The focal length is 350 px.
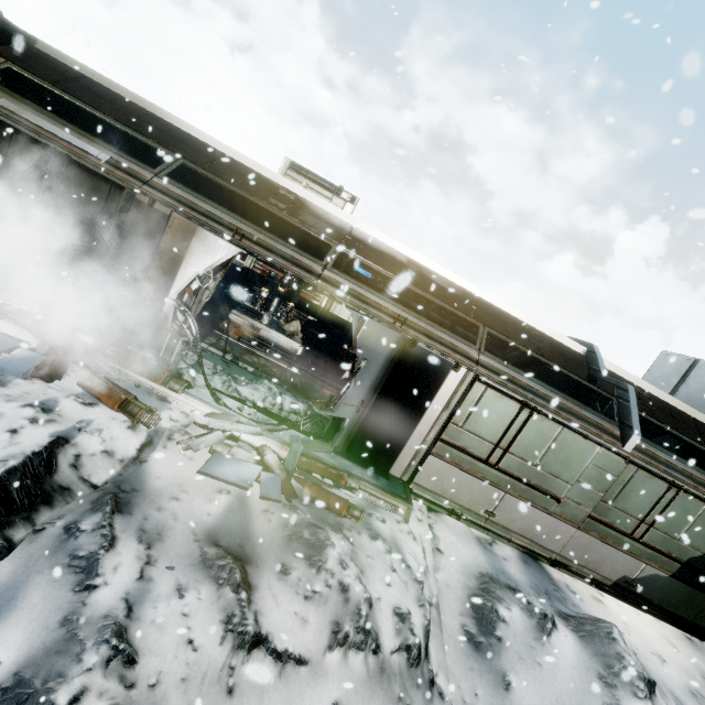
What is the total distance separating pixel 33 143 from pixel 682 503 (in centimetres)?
1400

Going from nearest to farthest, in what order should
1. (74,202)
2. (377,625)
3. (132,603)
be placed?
(132,603) → (377,625) → (74,202)

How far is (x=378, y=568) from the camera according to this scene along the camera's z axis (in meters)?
4.75

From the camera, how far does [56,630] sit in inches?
112

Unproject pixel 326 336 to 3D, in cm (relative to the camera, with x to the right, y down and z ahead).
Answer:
(-111, -69, 1518)

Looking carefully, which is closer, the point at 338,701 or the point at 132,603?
the point at 132,603

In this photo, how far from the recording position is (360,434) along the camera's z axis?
7.21m

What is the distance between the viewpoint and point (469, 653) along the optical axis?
4965mm

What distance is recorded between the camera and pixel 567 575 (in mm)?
7664

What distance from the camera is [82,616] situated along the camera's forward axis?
9.69 ft

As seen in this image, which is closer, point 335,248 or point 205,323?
point 335,248

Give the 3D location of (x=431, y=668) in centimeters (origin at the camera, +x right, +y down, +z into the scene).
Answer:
(96, 385, 430)

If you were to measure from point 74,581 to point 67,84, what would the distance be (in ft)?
33.1

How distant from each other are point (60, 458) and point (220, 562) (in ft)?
7.35

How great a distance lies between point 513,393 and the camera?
6895 millimetres

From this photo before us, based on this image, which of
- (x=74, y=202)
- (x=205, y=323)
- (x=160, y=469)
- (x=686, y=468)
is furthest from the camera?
(x=205, y=323)

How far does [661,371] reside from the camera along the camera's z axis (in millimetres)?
15523

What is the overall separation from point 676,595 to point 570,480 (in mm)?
3869

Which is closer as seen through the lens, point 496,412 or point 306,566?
point 306,566

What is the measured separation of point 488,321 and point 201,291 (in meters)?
6.63

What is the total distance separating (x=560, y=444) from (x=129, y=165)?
9.86 meters

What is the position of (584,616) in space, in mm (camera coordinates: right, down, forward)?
(4073, 4634, 6191)

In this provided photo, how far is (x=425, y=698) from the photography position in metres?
4.09
